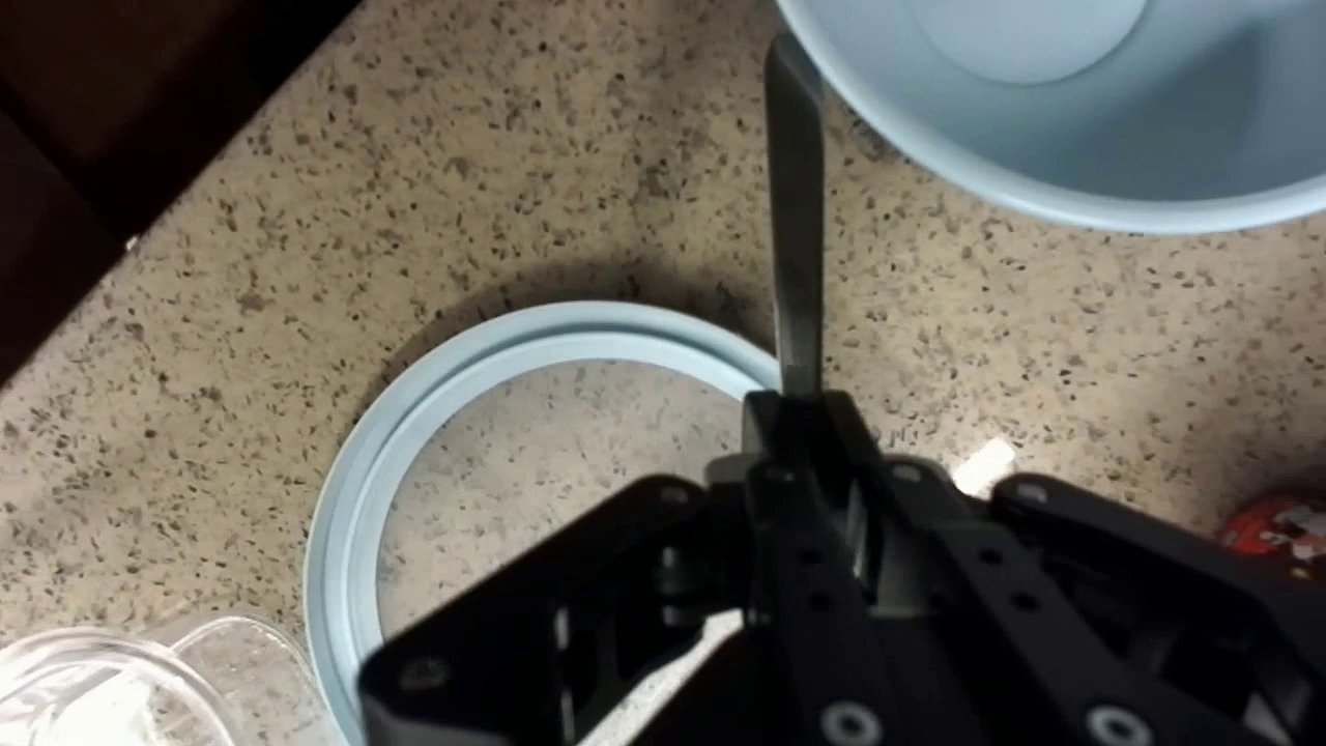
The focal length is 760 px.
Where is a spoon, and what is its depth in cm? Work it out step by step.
Pixel: (796, 228)
Endpoints: (769, 215), (823, 215)
Apparent size = 823 - 769 = 54 px
Physical size ≈ 1.2 cm
Depth = focal length · physical size / apparent size = 760 · 1.2 / 54 = 16.9 cm
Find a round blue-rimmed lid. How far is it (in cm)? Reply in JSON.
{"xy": [356, 497], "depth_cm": 24.9}
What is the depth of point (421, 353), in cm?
25.2
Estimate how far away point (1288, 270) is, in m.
0.237
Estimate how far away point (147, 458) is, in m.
0.258
